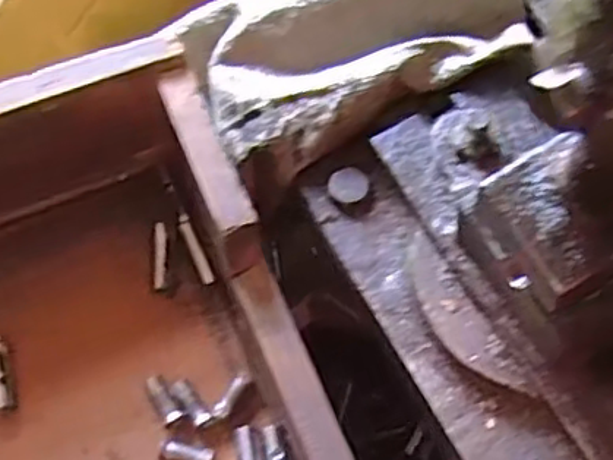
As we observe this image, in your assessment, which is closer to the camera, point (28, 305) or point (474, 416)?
point (474, 416)

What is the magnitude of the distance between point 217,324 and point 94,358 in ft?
0.205

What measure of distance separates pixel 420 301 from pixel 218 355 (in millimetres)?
107

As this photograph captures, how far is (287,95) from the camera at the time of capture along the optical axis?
41.3 centimetres

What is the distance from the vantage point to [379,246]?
39.8cm

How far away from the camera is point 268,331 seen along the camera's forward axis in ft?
1.194

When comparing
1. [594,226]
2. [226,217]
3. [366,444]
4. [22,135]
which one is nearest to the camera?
[594,226]

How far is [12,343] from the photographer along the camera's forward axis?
41.6cm

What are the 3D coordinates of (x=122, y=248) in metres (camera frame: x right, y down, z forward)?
(-0.098, 0.010, 0.441)

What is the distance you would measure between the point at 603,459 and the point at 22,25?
430mm

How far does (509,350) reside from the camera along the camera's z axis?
359 millimetres

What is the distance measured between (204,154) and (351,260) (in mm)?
87

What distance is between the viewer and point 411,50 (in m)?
0.392

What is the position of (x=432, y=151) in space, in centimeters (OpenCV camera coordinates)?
(5.9, -3.7, 39.0)

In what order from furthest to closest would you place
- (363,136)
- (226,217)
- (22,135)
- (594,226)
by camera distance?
(22,135) > (363,136) > (226,217) > (594,226)

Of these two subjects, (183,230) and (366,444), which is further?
(366,444)

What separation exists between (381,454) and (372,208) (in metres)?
0.245

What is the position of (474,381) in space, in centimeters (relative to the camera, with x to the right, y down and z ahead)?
(7.5, 6.8, 36.9)

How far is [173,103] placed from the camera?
0.380 m

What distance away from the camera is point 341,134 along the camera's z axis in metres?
0.402

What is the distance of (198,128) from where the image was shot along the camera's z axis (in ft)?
1.229

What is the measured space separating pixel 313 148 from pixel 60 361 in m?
0.163

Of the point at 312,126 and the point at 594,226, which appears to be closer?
the point at 594,226
